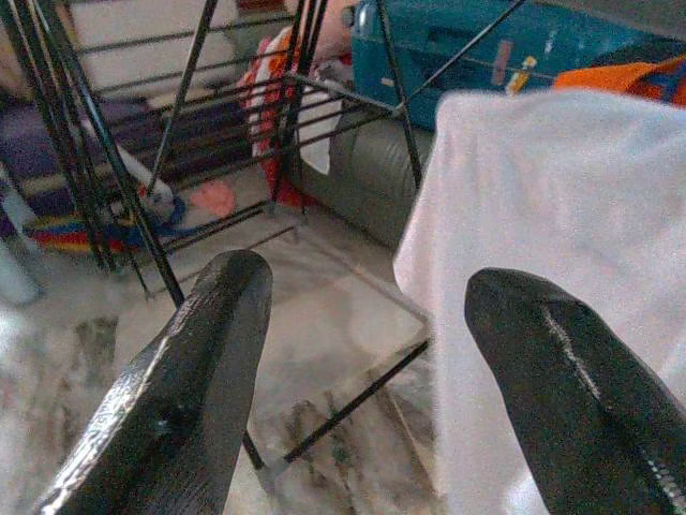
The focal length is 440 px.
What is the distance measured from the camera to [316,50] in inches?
46.03

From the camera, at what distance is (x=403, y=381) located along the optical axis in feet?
3.23

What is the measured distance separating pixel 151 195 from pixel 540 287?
0.64 m

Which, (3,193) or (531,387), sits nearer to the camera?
(531,387)

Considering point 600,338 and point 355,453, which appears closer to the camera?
point 600,338

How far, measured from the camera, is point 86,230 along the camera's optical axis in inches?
40.12

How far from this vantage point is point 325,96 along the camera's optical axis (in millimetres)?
1157

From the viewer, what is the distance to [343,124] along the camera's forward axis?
1138mm

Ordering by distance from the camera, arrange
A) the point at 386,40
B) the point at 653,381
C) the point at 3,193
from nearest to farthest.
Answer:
the point at 653,381 → the point at 386,40 → the point at 3,193

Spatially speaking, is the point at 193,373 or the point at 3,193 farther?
the point at 3,193

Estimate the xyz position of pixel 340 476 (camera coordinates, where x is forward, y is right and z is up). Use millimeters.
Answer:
(825, -16, -413)

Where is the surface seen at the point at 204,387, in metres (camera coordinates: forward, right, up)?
(0.061, -0.020, -0.018)

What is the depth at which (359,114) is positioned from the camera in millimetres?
1103

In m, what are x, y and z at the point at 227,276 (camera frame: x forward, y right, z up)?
(0.083, -0.023, -0.003)

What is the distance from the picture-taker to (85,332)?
1.09m

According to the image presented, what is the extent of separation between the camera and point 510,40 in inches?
32.01

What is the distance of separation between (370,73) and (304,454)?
2.836ft

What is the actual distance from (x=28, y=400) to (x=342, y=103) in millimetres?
994

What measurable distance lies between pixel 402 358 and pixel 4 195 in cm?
114.9

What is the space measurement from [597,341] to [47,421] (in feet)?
3.69

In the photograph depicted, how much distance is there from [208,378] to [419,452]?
0.90 metres

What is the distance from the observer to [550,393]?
7.0cm

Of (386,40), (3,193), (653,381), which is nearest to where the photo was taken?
(653,381)
